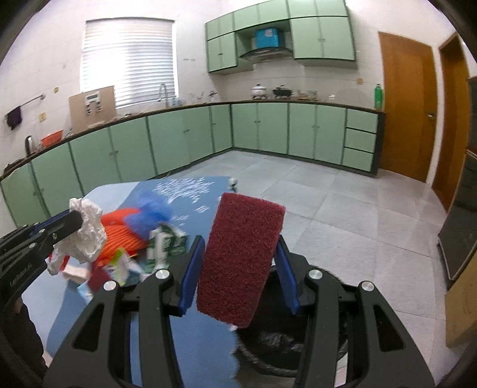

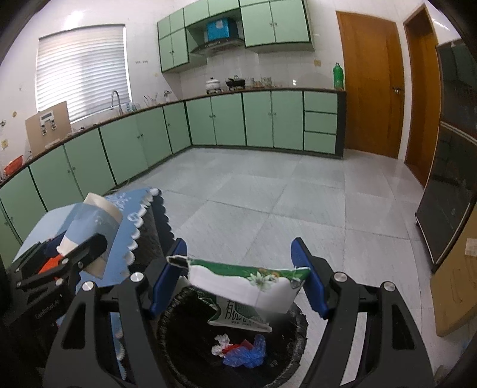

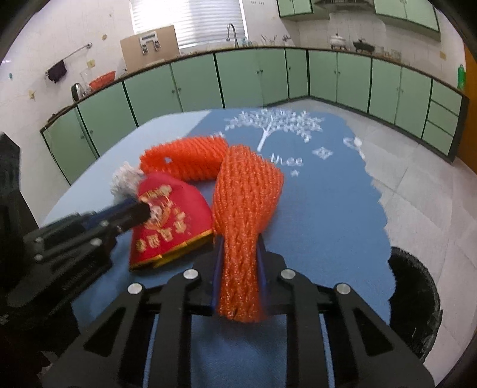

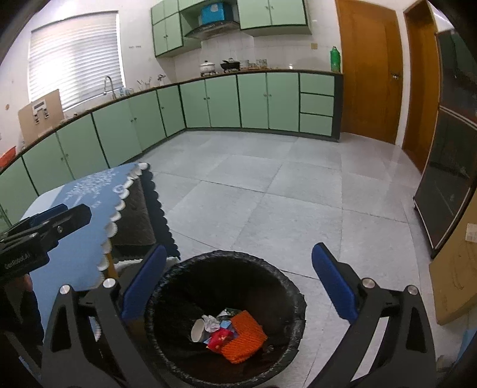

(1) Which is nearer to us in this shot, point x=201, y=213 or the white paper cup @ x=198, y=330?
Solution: white paper cup @ x=198, y=330
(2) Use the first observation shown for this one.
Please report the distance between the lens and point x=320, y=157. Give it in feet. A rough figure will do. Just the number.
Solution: 7
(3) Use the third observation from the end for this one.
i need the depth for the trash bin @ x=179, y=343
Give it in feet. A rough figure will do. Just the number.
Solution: 1
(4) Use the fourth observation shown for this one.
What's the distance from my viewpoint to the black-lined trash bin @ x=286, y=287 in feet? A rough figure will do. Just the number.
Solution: 1
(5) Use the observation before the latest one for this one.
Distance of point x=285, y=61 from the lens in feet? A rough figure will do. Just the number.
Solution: 6
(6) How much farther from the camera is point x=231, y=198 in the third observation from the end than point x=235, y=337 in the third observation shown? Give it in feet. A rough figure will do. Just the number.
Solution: 4
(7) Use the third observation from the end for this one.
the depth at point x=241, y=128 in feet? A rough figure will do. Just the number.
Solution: 7
